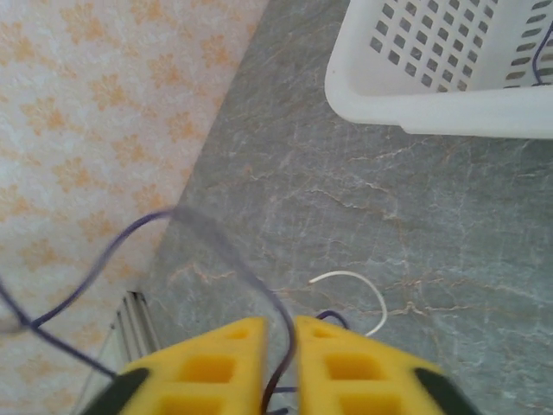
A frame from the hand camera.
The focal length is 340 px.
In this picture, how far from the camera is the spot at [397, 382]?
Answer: 6.0 centimeters.
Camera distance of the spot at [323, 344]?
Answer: 7.3 centimeters.
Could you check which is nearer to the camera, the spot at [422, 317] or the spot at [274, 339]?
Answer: The spot at [422, 317].
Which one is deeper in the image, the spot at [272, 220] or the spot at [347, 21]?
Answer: The spot at [272, 220].
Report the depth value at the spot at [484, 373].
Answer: 17.9 centimeters.
